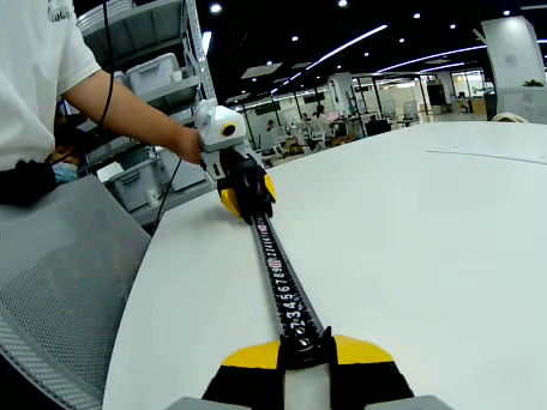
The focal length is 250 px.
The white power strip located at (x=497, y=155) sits 12 inches from the camera.
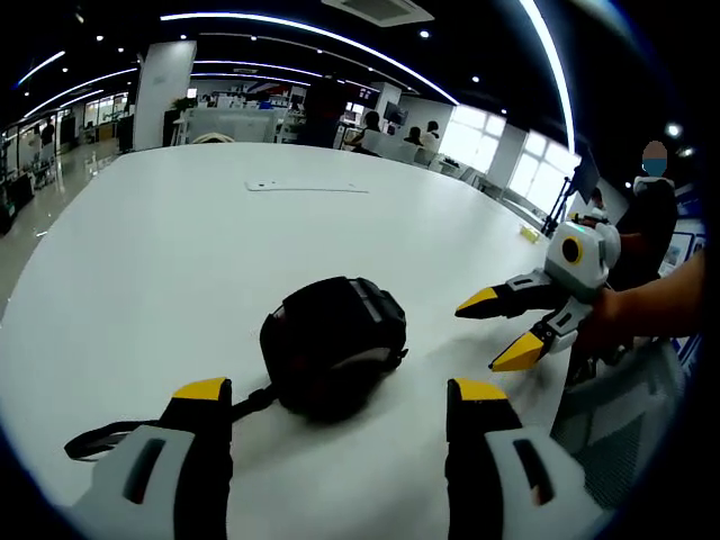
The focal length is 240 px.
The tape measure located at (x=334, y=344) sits 4 inches from the camera.
